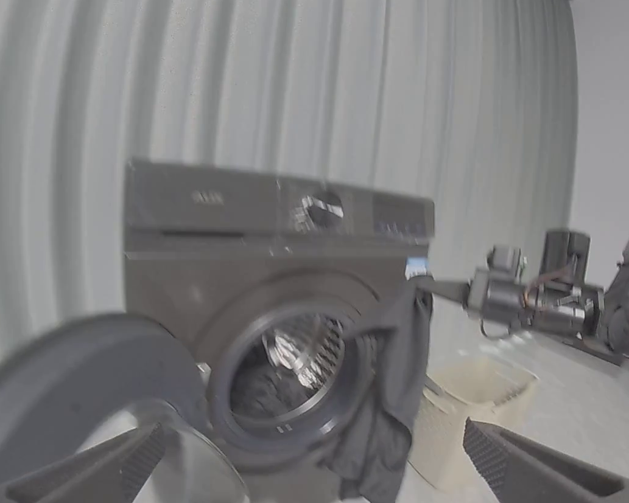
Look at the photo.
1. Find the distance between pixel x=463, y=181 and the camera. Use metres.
1.397 m
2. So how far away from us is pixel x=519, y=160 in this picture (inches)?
62.5 in
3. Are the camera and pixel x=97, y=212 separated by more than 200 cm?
No
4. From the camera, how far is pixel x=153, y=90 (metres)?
0.813 m
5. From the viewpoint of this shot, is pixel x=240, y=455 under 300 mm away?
No
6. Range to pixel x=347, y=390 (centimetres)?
66.8 cm
